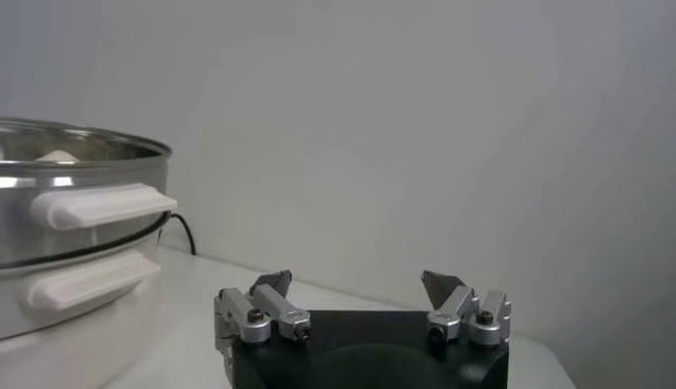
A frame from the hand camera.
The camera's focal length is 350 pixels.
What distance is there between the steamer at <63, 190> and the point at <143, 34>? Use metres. about 0.472 m
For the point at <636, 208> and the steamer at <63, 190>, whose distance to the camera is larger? the point at <636, 208>
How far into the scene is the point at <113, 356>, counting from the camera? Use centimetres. about 32.4 cm
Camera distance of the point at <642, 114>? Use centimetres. about 45.5 cm
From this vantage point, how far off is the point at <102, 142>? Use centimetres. about 44.5 cm
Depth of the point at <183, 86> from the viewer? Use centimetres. about 59.6 cm
